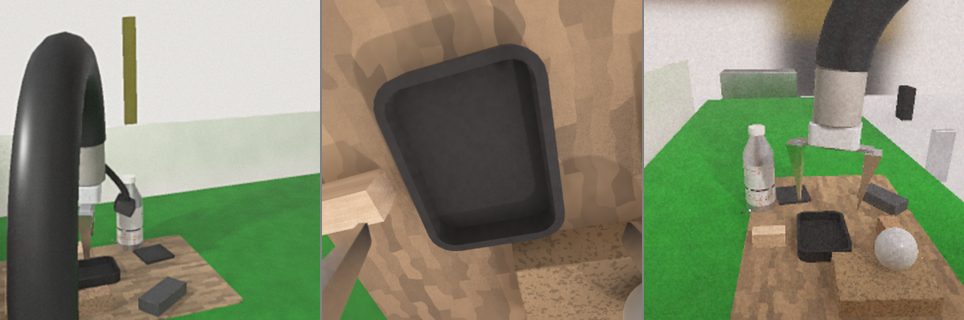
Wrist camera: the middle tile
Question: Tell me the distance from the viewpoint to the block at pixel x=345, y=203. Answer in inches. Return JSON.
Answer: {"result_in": 5.6}

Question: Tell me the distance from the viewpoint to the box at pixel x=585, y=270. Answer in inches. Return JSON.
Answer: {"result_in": 6.3}

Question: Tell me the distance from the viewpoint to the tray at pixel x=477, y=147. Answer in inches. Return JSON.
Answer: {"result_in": 6.0}

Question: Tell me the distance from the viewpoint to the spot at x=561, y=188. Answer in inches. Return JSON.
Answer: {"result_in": 5.7}

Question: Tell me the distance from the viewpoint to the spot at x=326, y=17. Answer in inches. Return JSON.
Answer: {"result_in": 4.8}

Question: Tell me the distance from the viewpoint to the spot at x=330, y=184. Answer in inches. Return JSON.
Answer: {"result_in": 6.4}

